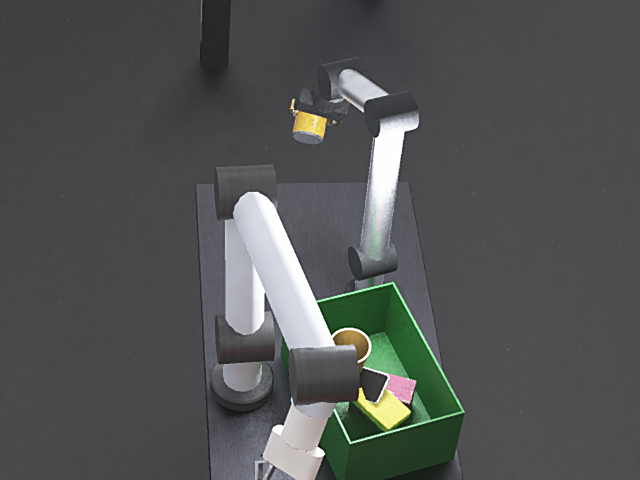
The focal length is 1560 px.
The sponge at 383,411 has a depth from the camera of 3.31 meters.
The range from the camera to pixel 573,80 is 5.31 meters.
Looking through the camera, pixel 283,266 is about 3.01 meters away.
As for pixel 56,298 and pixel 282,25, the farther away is pixel 282,25.
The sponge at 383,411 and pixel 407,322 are 0.23 meters apart.
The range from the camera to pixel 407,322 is 3.44 meters.
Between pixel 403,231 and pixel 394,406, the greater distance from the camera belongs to pixel 403,231.
